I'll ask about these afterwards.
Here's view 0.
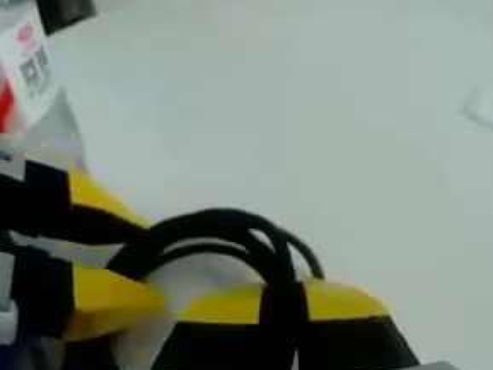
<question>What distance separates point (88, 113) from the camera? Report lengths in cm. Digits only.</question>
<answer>27.0</answer>
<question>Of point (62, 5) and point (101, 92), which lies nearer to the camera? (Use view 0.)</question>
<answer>point (101, 92)</answer>
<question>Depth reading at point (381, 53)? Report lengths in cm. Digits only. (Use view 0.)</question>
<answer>30.0</answer>
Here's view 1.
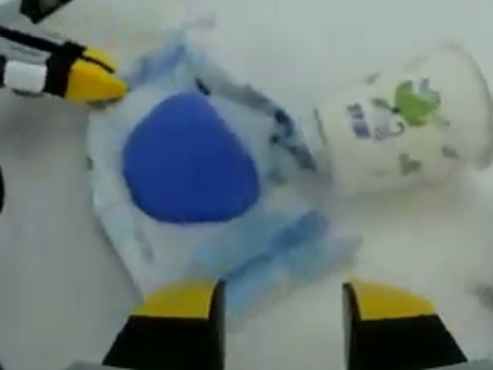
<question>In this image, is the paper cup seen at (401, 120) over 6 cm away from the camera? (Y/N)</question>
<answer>Y</answer>
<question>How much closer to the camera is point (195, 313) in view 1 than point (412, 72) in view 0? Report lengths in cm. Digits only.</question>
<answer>17.9</answer>
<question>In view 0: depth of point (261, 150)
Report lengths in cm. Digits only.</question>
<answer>22.3</answer>
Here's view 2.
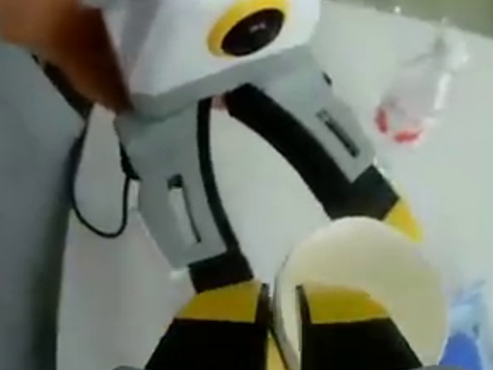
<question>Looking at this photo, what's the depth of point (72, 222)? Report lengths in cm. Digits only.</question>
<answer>30.5</answer>
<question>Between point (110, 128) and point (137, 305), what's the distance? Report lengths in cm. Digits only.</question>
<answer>18.2</answer>
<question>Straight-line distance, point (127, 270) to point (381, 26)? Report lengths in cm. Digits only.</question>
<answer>51.8</answer>
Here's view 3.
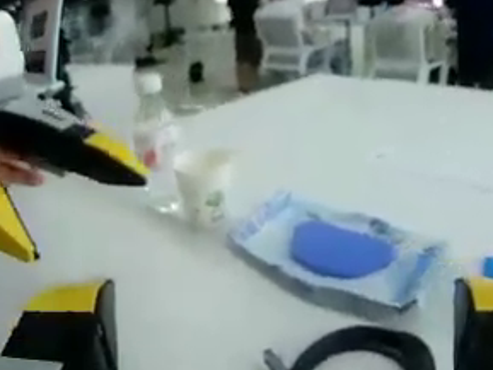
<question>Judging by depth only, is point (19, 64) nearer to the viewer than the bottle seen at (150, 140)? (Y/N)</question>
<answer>Y</answer>
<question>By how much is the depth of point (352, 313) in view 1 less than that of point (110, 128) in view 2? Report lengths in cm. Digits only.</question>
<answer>26.2</answer>
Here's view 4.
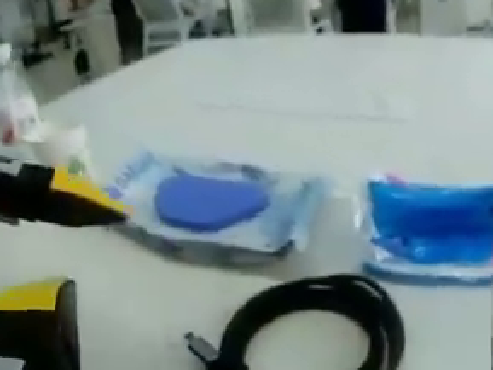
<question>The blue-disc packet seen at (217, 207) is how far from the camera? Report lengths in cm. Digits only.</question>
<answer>30.6</answer>
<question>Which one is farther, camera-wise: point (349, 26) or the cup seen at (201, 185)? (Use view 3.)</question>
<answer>point (349, 26)</answer>
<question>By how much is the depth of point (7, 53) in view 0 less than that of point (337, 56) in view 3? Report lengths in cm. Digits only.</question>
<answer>319.6</answer>
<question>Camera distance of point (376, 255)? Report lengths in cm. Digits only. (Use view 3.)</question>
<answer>32.7</answer>
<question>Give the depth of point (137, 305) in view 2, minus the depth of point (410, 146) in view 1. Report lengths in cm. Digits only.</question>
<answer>13.9</answer>
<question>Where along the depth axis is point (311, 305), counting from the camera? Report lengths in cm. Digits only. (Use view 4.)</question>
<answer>21.8</answer>
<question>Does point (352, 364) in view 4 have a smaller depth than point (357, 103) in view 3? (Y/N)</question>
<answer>Y</answer>
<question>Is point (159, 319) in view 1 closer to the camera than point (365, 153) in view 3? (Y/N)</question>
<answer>Y</answer>
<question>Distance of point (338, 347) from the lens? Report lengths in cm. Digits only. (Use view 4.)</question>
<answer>19.0</answer>
